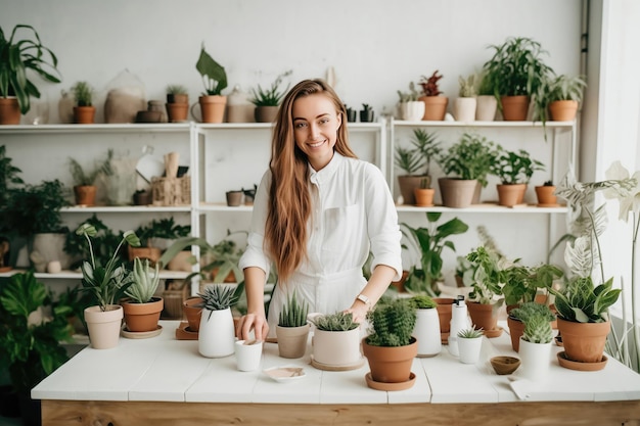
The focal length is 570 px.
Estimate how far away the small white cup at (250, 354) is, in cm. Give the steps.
Opposite edges: (244, 340), (244, 372)
Real size ≈ 8.6 cm
Apparent size = 372 - 340 = 32 px
Depth = focal length · real size / apparent size = 570 · 8.6 / 32 = 153.2 cm
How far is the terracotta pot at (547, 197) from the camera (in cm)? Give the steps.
Opposite edges: (536, 197), (557, 197)
Real size ≈ 13.6 cm
Apparent size = 557 - 536 = 21 px
Depth = focal length · real size / apparent size = 570 · 13.6 / 21 = 369.1 cm
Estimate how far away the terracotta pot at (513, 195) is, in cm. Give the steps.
Opposite edges: (496, 187), (526, 187)
Real size ≈ 19.2 cm
Apparent size = 526 - 496 = 30 px
Depth = focal length · real size / apparent size = 570 · 19.2 / 30 = 364.8 cm
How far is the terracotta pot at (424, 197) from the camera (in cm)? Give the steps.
Opposite edges: (413, 193), (434, 193)
Real size ≈ 13.4 cm
Apparent size = 434 - 413 = 21 px
Depth = focal length · real size / apparent size = 570 · 13.4 / 21 = 363.7 cm
